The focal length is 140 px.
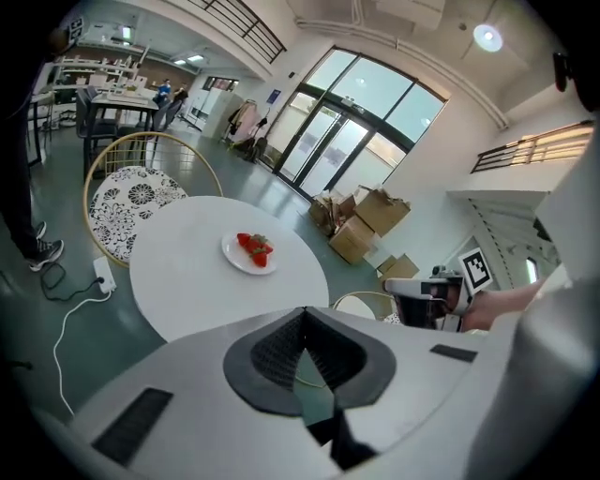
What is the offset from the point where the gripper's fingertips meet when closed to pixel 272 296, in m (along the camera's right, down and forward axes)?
(-0.069, 0.067, 0.173)

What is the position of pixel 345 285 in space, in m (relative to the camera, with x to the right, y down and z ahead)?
(0.613, 0.637, 1.865)

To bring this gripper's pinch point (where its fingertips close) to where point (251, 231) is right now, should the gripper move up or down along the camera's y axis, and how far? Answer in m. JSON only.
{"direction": "up", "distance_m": 0.079}

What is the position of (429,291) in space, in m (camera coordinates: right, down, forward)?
(0.192, 0.077, 0.162)

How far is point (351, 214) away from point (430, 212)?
6.003 feet

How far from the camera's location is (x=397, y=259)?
9.511 feet

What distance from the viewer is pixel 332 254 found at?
2.303 meters

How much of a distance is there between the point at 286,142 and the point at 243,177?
1.829m

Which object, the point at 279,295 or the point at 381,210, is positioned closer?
the point at 279,295

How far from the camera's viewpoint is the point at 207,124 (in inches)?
126.75

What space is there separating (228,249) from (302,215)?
2547 mm

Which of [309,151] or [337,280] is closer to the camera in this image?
[337,280]

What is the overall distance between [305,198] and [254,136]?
2172 mm

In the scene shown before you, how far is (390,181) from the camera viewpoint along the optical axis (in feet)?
8.616

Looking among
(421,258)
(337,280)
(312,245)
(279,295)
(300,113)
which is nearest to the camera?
(279,295)

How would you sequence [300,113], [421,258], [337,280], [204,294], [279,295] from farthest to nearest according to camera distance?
1. [300,113]
2. [421,258]
3. [337,280]
4. [279,295]
5. [204,294]

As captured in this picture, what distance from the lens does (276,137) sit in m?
3.494

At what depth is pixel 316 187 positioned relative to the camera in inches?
138.19

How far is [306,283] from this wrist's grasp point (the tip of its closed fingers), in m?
0.272

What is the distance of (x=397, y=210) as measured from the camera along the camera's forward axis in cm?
223.4

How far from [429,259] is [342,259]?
228.2cm

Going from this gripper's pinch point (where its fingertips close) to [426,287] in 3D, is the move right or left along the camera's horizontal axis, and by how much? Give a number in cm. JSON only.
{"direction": "right", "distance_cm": 17.9}

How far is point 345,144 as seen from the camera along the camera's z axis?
2960mm

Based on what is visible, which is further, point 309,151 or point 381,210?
point 309,151

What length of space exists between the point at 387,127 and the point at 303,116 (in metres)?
2.149

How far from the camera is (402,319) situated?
0.659ft

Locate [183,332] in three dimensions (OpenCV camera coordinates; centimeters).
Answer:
(-16.3, 12.8, 14.1)
